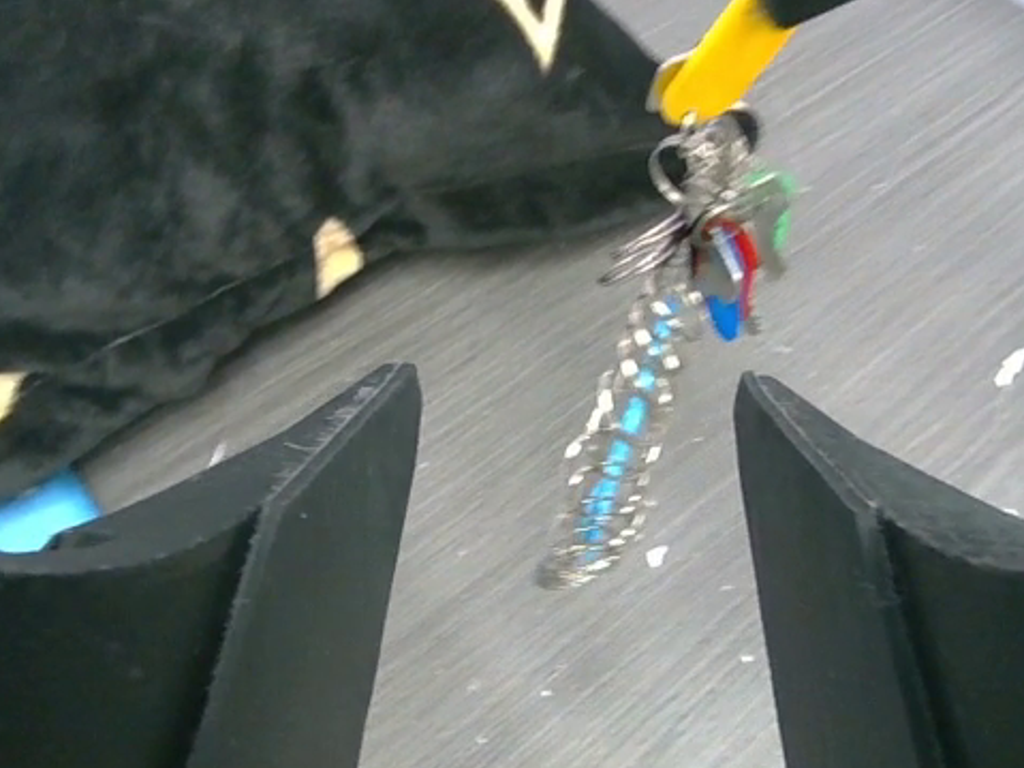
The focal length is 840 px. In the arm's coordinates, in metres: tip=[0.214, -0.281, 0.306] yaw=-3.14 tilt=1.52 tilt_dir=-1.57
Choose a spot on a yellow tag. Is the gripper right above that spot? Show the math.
Yellow tag: pixel (706, 82)
Where the gripper would land: (576, 707)
Offset right in the image: about 0.030 m
Offset up in the image: about 0.081 m
Image right, in the arm's axes = (cos(yaw), sin(yaw)) = (cos(-3.14), sin(-3.14)) = (-1.000, -0.002)
Image up, in the arm's axes = (-sin(yaw), cos(yaw)) = (0.002, -1.000)
Move = offset right * image right + offset up * image up = 0.030 * (-1.000, -0.002) + 0.081 * (0.002, -1.000) = (-0.030, -0.081) m
Goal = tip + move = (0.214, -0.281) + (-0.030, -0.081) = (0.184, -0.362) m
Distance to move = sqrt((-0.030)^2 + (-0.081)^2) = 0.086 m
Lined up (within 0.02 m)? 0.086 >= 0.02, so no
